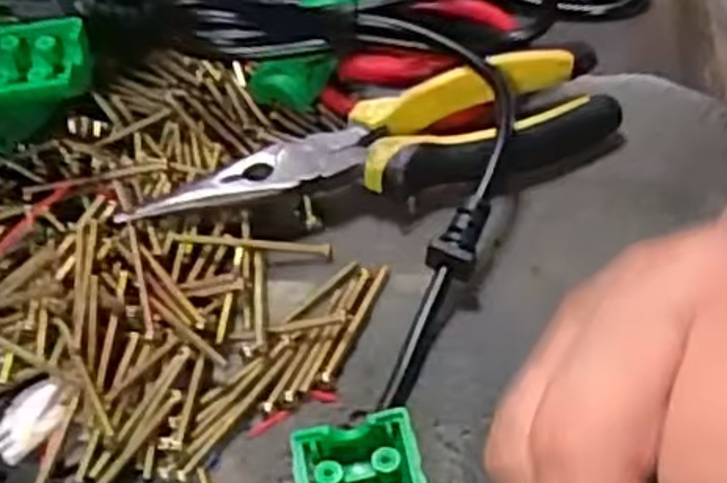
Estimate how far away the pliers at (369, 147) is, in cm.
36.8
